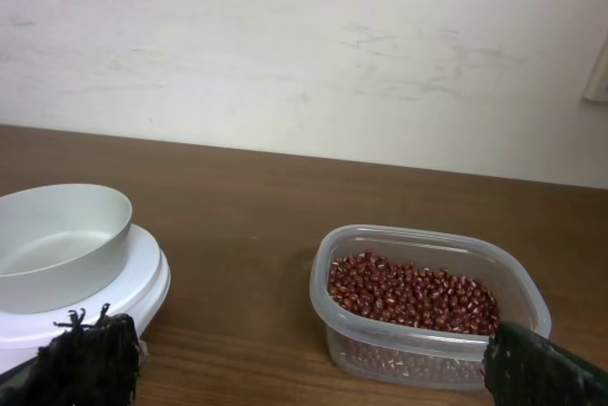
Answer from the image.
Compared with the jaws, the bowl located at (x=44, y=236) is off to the left.
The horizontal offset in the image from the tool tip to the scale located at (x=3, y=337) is twenty-one centimetres left.
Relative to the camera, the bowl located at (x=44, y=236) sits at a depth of thirty-one centimetres.
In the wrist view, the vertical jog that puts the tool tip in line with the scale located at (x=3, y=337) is eleven centimetres down.
